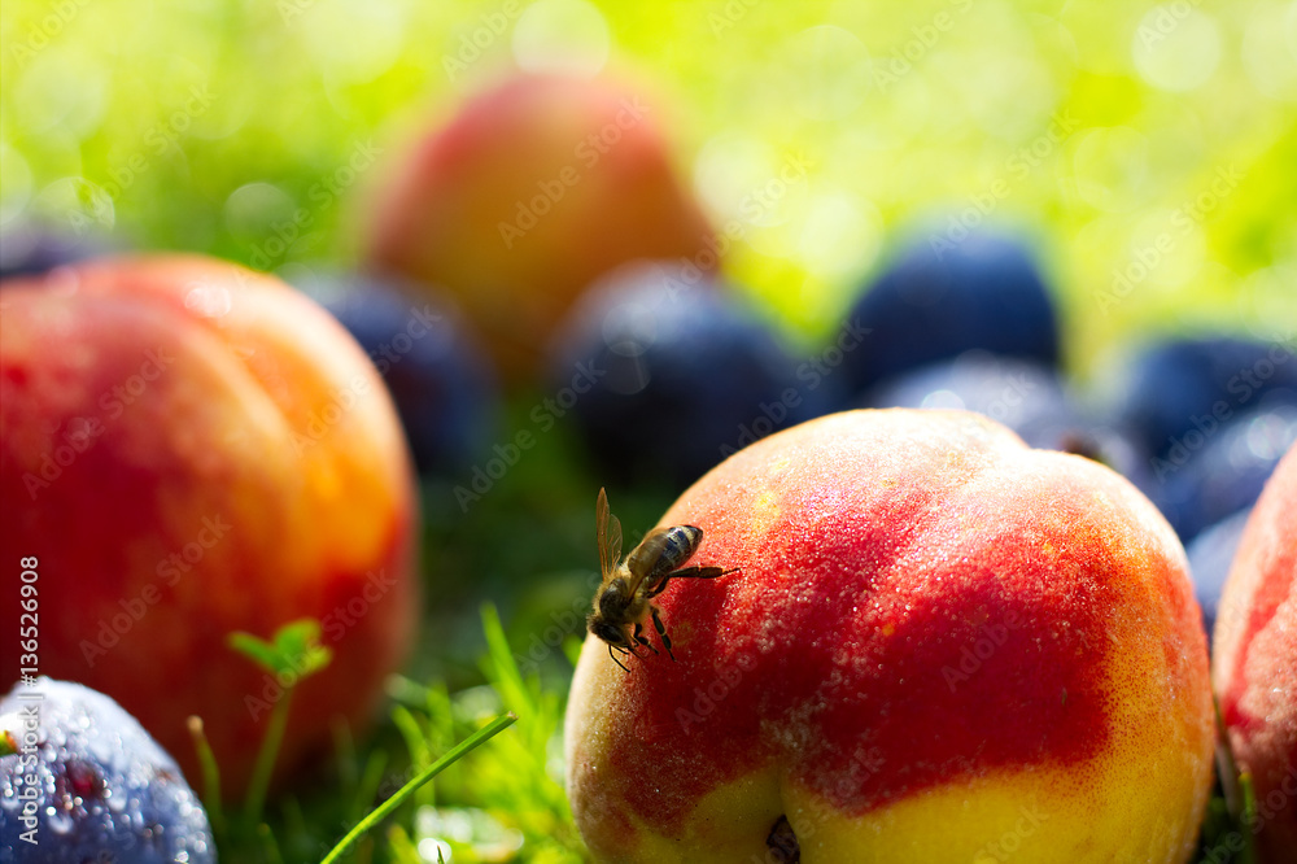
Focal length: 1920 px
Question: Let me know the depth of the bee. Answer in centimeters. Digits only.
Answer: 18.3

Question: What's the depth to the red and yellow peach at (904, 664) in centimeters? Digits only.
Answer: 18.1

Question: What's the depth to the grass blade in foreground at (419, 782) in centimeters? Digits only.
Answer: 19.2

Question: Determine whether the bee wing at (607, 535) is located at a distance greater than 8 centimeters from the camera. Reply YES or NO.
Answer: YES

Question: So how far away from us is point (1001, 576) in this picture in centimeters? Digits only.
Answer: 18.3

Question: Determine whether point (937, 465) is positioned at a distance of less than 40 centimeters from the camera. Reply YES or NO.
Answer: YES

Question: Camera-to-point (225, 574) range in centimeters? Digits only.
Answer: 23.3

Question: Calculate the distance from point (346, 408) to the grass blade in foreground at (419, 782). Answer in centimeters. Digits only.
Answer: 7.8

